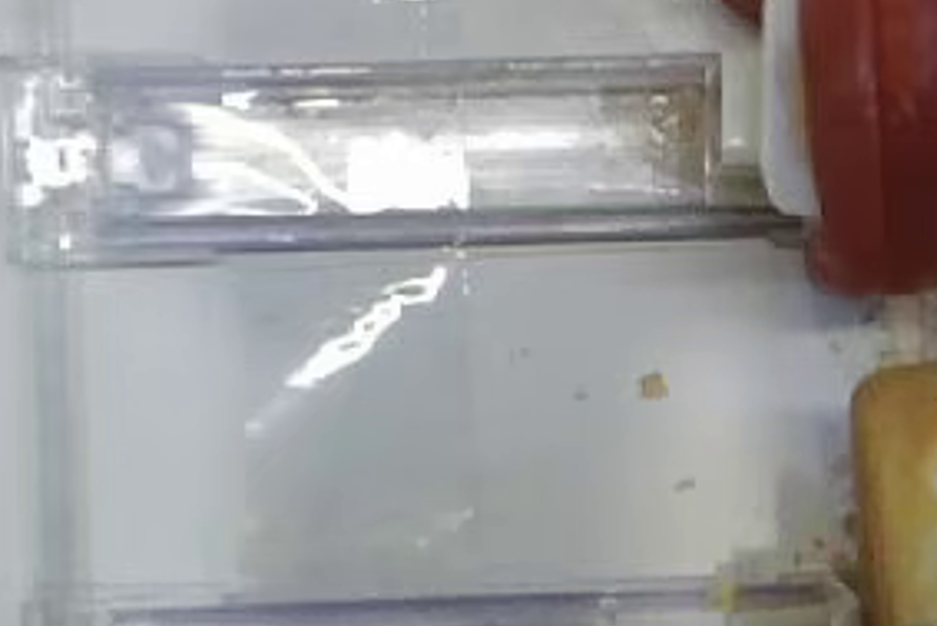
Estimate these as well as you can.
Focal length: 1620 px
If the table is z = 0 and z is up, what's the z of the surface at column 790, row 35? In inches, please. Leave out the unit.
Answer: 2.0
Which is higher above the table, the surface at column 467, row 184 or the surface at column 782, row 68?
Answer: surface at column 782, row 68
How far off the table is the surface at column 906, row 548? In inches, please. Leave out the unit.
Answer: 3.2
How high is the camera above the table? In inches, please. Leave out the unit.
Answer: 12.2
